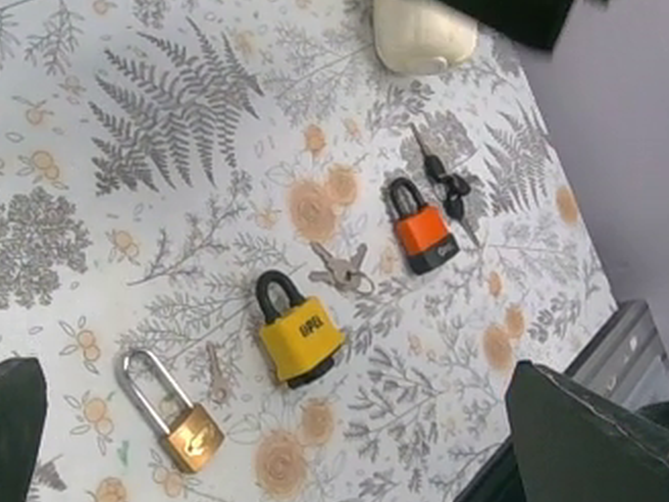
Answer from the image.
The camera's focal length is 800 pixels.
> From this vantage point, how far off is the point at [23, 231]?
39.3 cm
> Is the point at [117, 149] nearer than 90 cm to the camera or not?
yep
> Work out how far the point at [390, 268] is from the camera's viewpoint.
59.5 cm
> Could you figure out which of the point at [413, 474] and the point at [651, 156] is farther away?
the point at [651, 156]
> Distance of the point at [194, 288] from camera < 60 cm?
yep
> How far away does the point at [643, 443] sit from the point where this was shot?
10.3 cm
